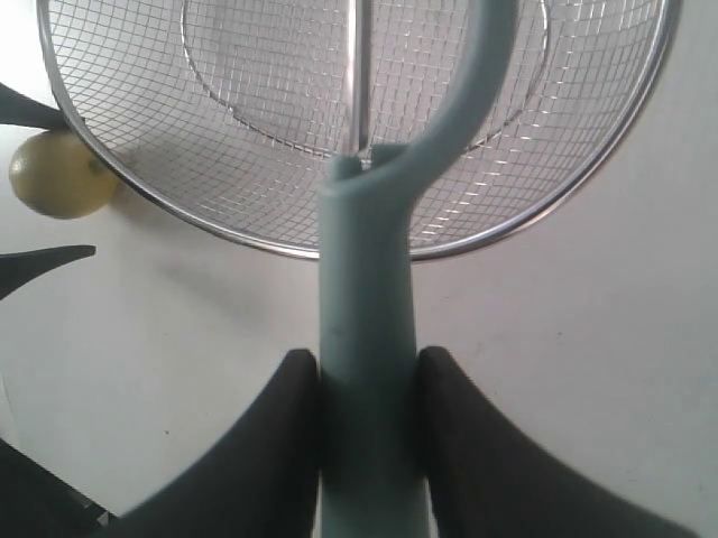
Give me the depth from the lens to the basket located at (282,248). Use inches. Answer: 9.2 in or so.
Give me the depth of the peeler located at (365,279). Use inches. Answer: 4.0 in or so.
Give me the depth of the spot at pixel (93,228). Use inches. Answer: 15.6 in or so.
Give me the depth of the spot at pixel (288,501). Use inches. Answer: 3.3 in or so.
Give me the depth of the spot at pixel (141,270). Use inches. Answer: 14.9 in or so.
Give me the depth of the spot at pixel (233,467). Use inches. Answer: 3.0 in or so.
